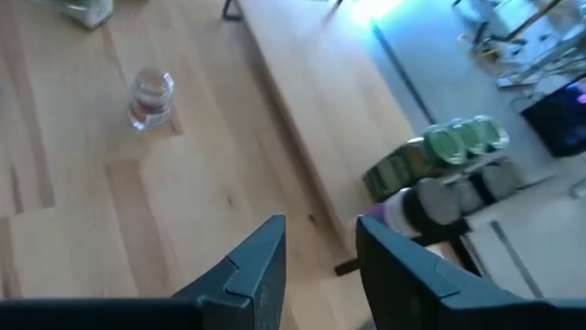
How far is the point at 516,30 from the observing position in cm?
304.5

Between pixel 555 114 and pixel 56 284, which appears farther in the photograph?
pixel 555 114

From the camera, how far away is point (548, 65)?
2.816m

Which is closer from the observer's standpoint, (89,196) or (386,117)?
(89,196)

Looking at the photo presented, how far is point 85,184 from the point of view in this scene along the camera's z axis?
12.03 inches

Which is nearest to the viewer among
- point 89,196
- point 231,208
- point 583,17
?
point 89,196

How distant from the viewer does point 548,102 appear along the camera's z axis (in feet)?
8.512

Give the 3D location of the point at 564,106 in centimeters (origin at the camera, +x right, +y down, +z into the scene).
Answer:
(207.8, -45.0, 251.7)

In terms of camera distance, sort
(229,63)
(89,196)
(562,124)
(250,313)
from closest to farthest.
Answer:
1. (250,313)
2. (89,196)
3. (229,63)
4. (562,124)

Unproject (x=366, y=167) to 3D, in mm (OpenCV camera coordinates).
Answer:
(91, 3, 412)

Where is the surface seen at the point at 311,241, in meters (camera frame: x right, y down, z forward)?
(0.022, 0.089, 0.382)

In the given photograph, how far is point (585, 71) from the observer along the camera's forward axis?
98.29 inches

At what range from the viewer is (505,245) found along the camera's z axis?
1.826 meters

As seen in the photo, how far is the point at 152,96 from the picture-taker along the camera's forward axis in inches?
12.62

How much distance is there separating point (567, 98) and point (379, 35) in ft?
5.069

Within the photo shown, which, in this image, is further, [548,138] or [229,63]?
[548,138]

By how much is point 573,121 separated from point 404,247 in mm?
3211

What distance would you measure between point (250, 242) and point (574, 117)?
3.230m

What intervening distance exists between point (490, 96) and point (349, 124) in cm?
268.1

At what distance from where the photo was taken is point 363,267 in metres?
0.096

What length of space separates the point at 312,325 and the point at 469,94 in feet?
8.542

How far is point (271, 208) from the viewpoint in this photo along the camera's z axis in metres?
0.379

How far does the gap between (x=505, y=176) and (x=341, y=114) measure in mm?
201
